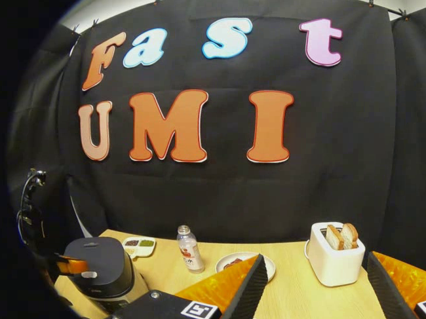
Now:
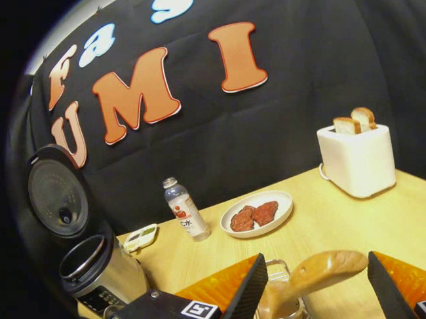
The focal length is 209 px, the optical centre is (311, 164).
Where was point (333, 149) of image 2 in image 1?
[318, 248]
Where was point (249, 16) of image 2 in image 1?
[293, 85]
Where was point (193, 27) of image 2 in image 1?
[238, 80]
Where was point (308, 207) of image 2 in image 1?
[285, 275]
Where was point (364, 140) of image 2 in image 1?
[342, 255]
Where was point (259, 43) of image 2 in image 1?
[291, 121]
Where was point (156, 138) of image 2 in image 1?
[177, 174]
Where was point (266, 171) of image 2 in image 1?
[261, 230]
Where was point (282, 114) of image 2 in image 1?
[290, 191]
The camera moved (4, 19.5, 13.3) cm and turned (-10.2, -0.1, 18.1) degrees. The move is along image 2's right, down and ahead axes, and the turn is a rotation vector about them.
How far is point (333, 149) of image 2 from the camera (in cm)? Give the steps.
Match in image 1: (318, 248)
Lens distortion: too large to triangulate
Depth ≈ 47.8 cm
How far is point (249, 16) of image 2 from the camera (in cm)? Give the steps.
Match in image 1: (293, 85)
Lens distortion: too large to triangulate
Depth ≈ 56.4 cm
